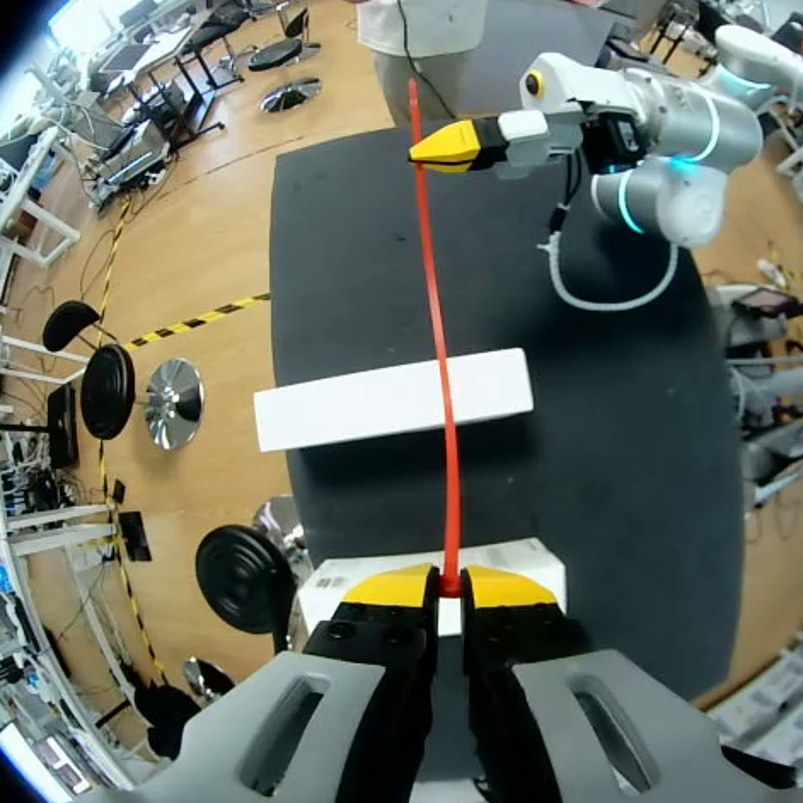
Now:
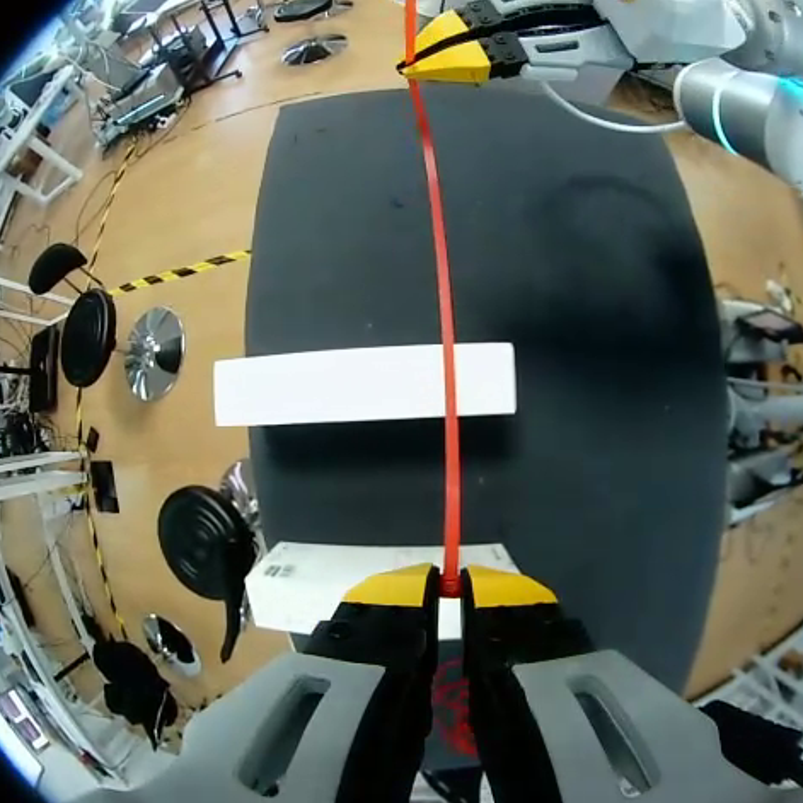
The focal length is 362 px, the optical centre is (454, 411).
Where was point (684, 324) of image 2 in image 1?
[678, 312]
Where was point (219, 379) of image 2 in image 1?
[259, 408]
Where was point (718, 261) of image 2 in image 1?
[707, 250]
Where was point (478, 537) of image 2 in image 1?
[513, 533]
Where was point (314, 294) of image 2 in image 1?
[335, 326]
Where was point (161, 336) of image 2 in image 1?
[178, 387]
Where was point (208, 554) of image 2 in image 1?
[250, 589]
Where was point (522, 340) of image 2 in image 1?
[531, 344]
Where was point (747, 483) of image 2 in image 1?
[766, 460]
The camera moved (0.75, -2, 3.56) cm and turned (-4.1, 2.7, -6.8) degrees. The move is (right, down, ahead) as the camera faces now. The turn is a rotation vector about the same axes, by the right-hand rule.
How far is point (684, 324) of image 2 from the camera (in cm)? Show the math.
Same point in image 1: (678, 312)
Lens distortion: too large to triangulate
Estimated depth ≈ 44.7 cm
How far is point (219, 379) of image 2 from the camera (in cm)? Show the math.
Same point in image 1: (259, 408)
Lens distortion: too large to triangulate
Estimated depth ≈ 28.2 cm
